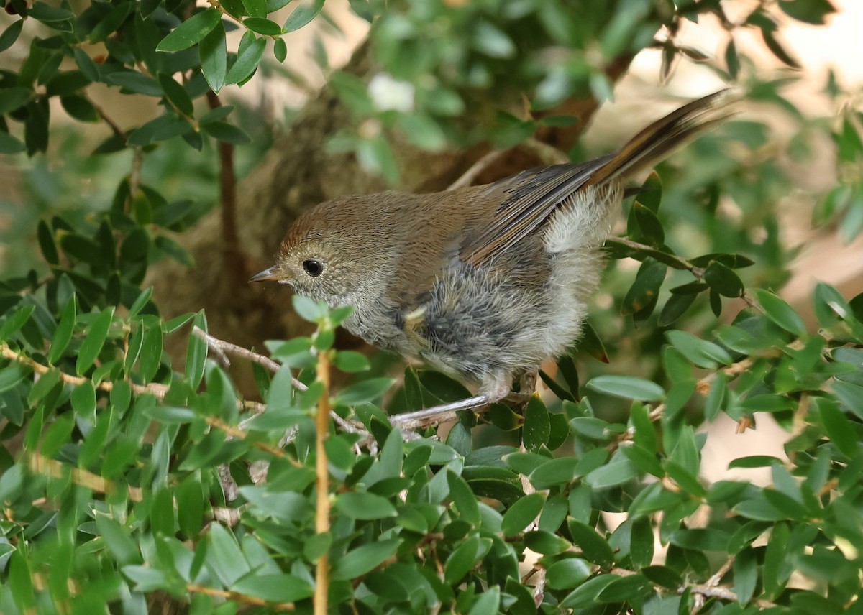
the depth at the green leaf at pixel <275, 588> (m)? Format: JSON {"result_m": 0.226}
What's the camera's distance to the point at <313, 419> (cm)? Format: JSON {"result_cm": 23.0}
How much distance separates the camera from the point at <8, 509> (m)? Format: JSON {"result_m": 0.271}
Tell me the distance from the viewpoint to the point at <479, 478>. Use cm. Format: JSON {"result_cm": 27.8}
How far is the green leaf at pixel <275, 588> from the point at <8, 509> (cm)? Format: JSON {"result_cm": 7.9}
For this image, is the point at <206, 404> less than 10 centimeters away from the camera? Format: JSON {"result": false}
